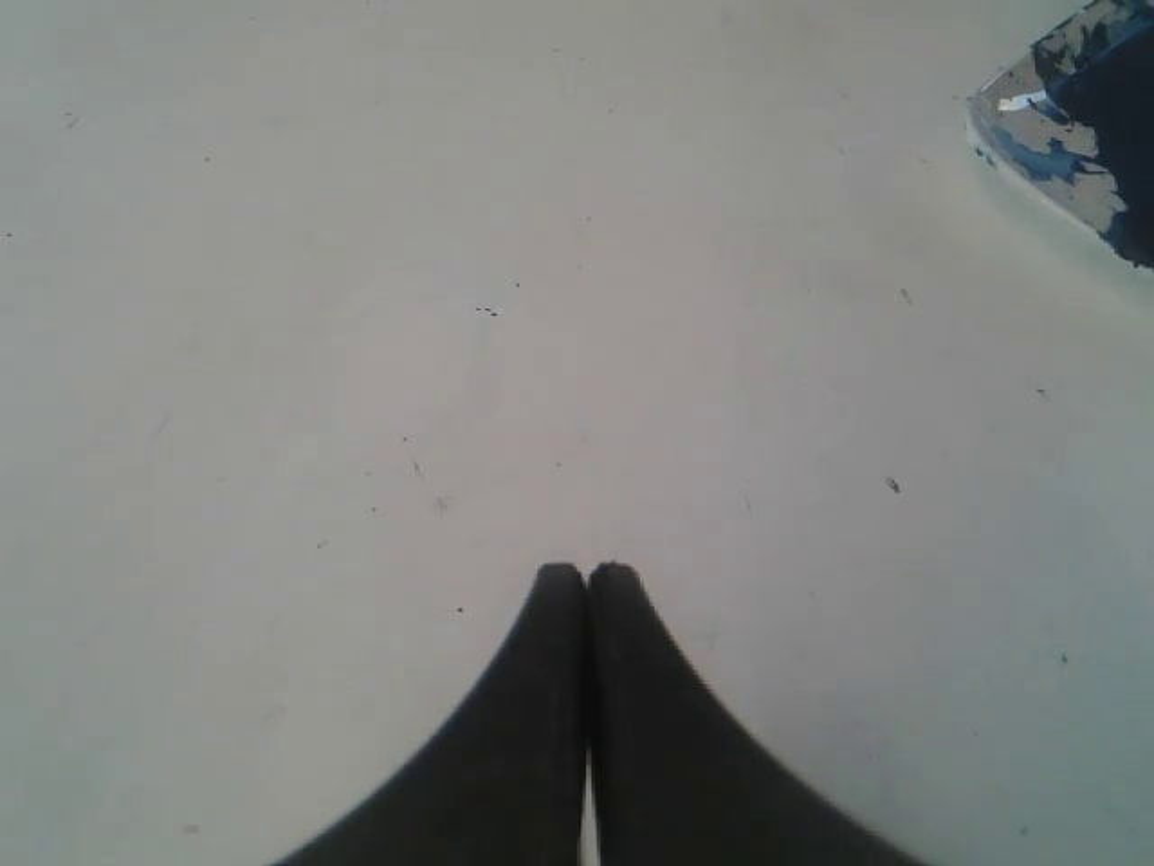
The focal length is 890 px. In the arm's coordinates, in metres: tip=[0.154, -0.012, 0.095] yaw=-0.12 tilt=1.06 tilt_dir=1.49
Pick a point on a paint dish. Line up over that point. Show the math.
Paint dish: at (1055, 134)
Where the gripper would land: (614, 851)
Gap right in the image ≈ 0.165 m
Gap up in the image ≈ 0.224 m
Image right, in the arm's axes = (cos(yaw), sin(yaw)) = (cos(-0.12), sin(-0.12)) = (0.993, -0.120)
Image up, in the arm's axes = (-sin(yaw), cos(yaw)) = (0.120, 0.993)
Move = gap right × image right + gap up × image up = 0.165 × (0.993, -0.120) + 0.224 × (0.120, 0.993) = (0.191, 0.203) m
Target = tip + move = (0.154, -0.012) + (0.191, 0.203) = (0.345, 0.191) m
Length of the move = √(0.191² + 0.203²) = 0.279 m
Lined up before moving (within 0.02 m)? 0.279 ≥ 0.02, so no
